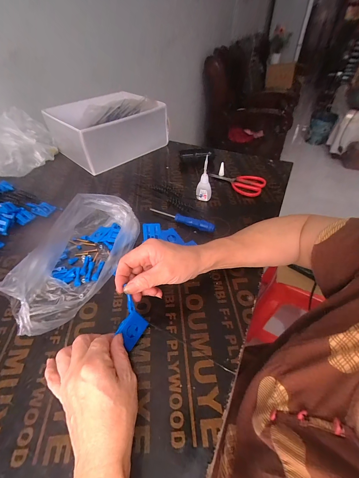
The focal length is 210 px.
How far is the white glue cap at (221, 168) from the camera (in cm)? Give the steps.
Edge pixels: (222, 161), (221, 176)
Physical size across the view: about 4.0 cm
Apparent size = sqrt((222 - 221)^2 + (176 - 161)^2) = 15 px
Depth = focal length * physical size / apparent size = 210 * 4.0 / 15 = 56.0 cm
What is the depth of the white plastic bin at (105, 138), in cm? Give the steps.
Edge pixels: (52, 140), (167, 113)
Physical size across the view: about 37.0 cm
Apparent size = sqrt((167 - 52)^2 + (140 - 113)^2) = 118 px
Depth = focal length * physical size / apparent size = 210 * 37.0 / 118 = 65.8 cm
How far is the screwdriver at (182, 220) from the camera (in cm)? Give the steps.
Edge pixels: (150, 210), (215, 227)
Physical size across the view: about 14.3 cm
Apparent size = sqrt((215 - 150)^2 + (227 - 210)^2) = 67 px
Depth = focal length * physical size / apparent size = 210 * 14.3 / 67 = 44.8 cm
